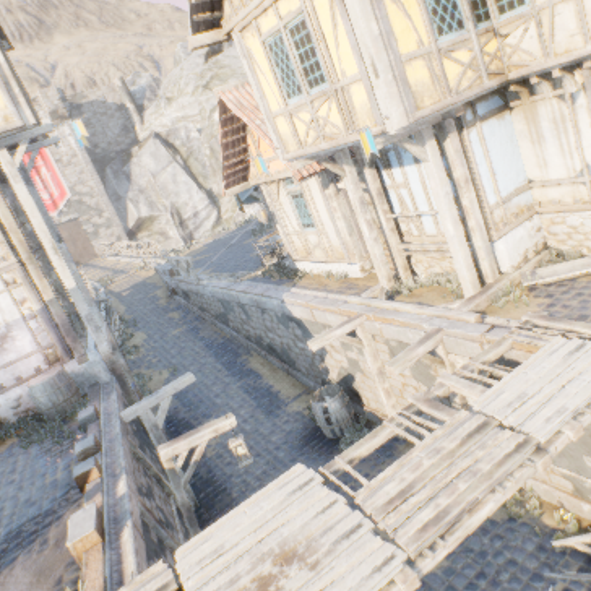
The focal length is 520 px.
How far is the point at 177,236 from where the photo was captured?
1905 inches

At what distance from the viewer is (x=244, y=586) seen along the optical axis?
600cm

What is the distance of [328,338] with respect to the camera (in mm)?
11843

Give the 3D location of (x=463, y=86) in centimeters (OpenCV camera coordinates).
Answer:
(308, -383, 907)

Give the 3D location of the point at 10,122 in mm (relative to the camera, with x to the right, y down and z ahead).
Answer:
(-6898, -4257, 12714)

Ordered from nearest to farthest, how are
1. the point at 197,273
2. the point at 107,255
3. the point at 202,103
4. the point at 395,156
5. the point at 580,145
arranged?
1. the point at 580,145
2. the point at 395,156
3. the point at 197,273
4. the point at 107,255
5. the point at 202,103

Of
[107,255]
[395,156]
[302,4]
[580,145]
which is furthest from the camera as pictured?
[107,255]

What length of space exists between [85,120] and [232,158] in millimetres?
38458

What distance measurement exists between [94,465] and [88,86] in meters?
79.4

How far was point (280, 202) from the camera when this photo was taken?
55.9 feet

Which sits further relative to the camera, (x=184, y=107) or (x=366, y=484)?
(x=184, y=107)

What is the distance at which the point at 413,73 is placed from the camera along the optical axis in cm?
846

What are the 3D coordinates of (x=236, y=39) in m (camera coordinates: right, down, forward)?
(-1.28, -5.63, 11.04)

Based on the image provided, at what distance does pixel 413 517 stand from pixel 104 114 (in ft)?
169

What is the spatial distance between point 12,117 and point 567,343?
13077 mm

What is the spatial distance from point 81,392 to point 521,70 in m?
13.3

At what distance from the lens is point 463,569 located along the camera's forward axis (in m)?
9.23

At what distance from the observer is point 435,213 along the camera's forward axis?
11677mm

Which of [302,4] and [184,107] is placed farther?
[184,107]

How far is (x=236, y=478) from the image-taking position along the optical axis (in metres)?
14.3

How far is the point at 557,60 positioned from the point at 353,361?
8341 mm

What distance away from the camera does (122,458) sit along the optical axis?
10306 mm

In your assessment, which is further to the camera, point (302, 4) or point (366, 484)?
point (302, 4)
